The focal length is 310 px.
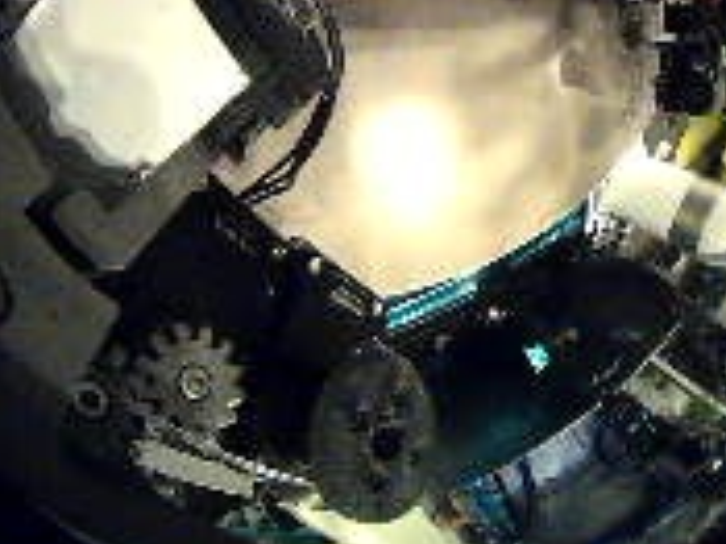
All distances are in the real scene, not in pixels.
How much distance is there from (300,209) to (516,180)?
0.539ft

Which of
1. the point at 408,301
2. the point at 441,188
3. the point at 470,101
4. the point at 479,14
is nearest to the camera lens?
the point at 479,14

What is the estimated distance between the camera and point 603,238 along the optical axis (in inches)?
17.54

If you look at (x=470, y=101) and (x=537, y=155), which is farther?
(x=537, y=155)

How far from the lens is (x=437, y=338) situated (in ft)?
1.501

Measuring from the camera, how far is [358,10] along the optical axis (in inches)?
4.75

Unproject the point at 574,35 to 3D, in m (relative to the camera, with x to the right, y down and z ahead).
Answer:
(0.165, -0.153, 0.157)

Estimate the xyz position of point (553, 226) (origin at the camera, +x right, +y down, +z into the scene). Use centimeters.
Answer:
(24.8, -3.6, 39.4)

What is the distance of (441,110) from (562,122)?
0.389ft

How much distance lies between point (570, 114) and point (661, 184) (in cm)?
22.2

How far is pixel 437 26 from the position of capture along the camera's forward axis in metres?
0.135

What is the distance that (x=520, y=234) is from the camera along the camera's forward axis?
277mm

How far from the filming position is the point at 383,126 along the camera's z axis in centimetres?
17.1

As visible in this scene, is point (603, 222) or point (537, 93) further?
point (603, 222)

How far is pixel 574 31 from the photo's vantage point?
0.508 feet

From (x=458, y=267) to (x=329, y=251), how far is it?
0.113 m

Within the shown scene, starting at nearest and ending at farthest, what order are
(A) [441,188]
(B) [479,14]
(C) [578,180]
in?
(B) [479,14]
(A) [441,188]
(C) [578,180]

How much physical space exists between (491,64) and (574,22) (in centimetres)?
8.9

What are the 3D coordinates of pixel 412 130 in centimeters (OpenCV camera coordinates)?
(3.0, -8.2, 17.8)

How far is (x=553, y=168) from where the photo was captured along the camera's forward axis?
0.778ft

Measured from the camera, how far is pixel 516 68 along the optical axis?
0.165m

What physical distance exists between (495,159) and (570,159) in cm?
9.1

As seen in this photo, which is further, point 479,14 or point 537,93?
point 537,93
